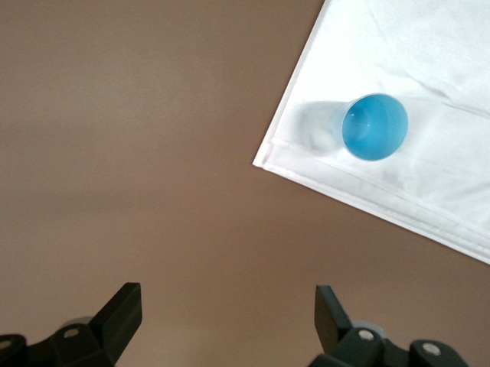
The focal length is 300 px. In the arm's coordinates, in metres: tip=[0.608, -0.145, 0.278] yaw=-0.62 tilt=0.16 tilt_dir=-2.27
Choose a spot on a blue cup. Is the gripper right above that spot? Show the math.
Blue cup: pixel (371, 124)
Where the gripper would land: (242, 182)
Error right in the picture ≈ 0.177 m
Error up in the picture ≈ 0.082 m
Picture right, in the arm's axes = (cos(yaw), sin(yaw)) = (cos(-0.62), sin(-0.62)) = (0.814, -0.581)
Picture up, in the arm's axes = (-sin(yaw), cos(yaw)) = (0.581, 0.814)
Move = error right · picture right + error up · picture up = 0.177 · (0.814, -0.581) + 0.082 · (0.581, 0.814) = (0.192, -0.036) m
New position = tip + move = (0.608, -0.145) + (0.192, -0.036) = (0.800, -0.181) m
Distance to move = √(0.192² + (-0.036)²) = 0.195 m
Lined up (within 0.02 m)? 0.195 ≥ 0.02, so no
